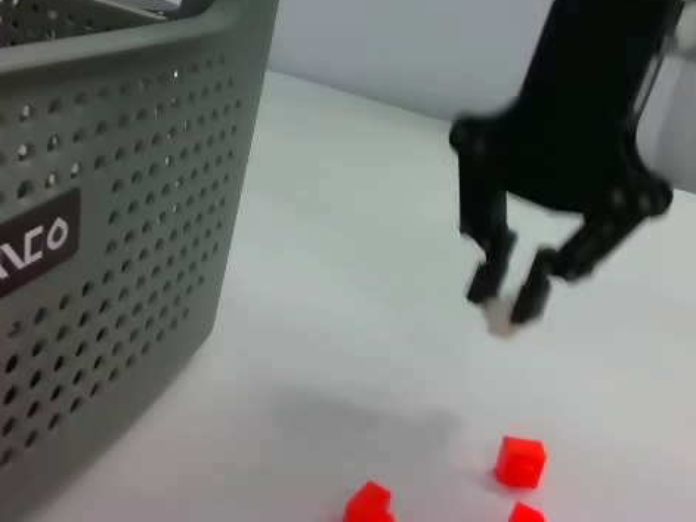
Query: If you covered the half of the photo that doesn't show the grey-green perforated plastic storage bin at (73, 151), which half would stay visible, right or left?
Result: left
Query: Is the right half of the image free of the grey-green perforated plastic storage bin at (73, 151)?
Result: yes
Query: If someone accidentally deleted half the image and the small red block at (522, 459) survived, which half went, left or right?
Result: left
